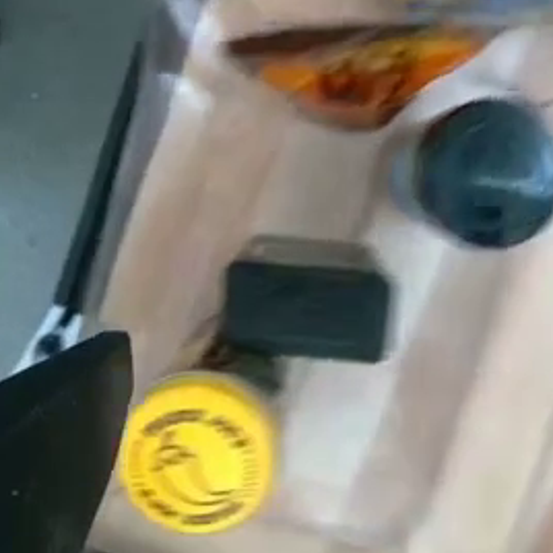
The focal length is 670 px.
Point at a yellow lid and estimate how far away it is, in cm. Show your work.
Location: (197, 467)
Edge pixels: (198, 372), (198, 533)
Apparent size = 533 − 372 = 161 px
Physical size ≈ 5.0 cm
Depth = focal length × physical size ÷ apparent size = 670 × 5.0 ÷ 161 = 20.8 cm
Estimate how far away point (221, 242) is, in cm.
30.8
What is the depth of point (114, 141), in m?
0.31
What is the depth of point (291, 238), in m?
0.31
